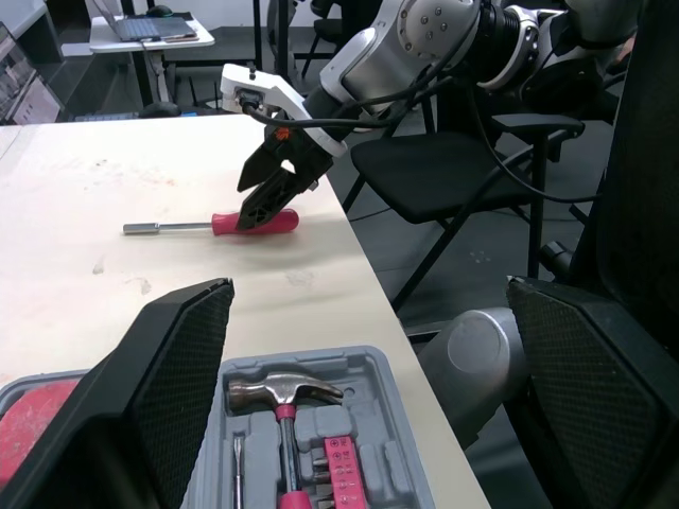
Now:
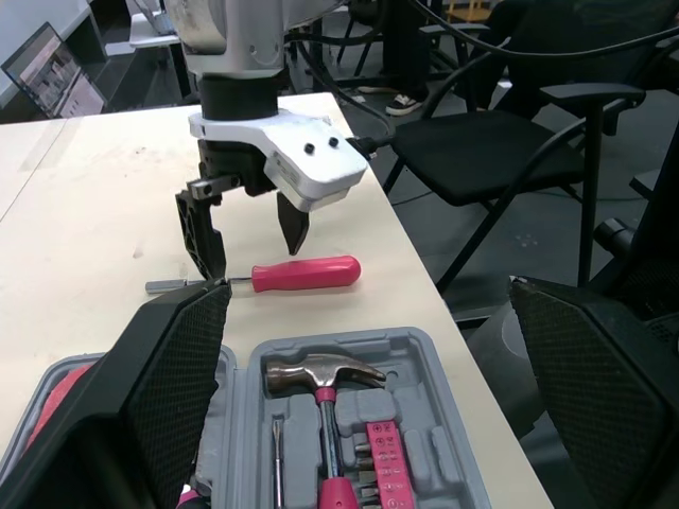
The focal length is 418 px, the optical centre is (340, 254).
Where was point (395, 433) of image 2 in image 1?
[351, 447]
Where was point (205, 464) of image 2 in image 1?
hidden
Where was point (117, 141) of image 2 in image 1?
[76, 152]
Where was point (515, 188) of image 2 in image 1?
[469, 207]
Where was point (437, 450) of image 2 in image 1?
[389, 462]
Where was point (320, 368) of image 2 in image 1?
[281, 386]
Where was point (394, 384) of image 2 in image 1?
[350, 400]
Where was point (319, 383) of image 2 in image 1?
[280, 400]
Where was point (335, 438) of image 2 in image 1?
[294, 453]
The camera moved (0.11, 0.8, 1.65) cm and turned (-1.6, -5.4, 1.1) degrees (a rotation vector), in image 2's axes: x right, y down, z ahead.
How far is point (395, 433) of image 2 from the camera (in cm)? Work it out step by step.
In image 1: (351, 447)
Lens distortion: small
Without the rotation = (351, 447) rotated by (1.6, 5.4, -1.1) degrees = (394, 434)
Shift in x = 394 - 395 = -1 px, too small to triangulate
Depth ≈ 22.5 cm
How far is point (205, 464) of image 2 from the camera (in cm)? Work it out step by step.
In image 1: hidden, so can't triangulate
Depth ≈ 21.3 cm
